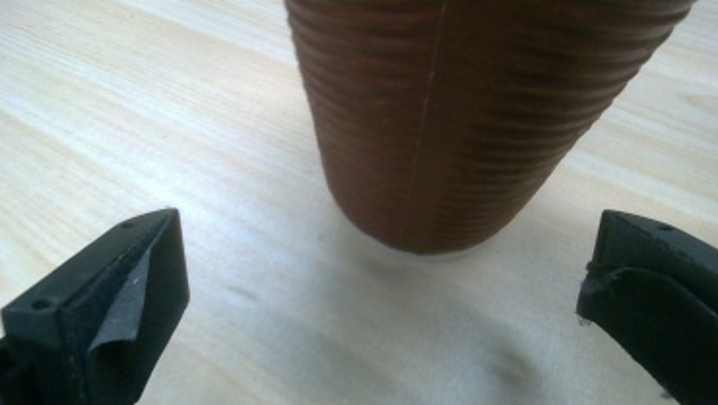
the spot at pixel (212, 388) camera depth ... 11 cm.
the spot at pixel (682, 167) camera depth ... 15 cm.
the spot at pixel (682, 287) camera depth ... 7 cm.
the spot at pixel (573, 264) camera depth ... 13 cm.
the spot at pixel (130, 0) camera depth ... 21 cm.
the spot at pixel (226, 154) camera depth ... 15 cm.
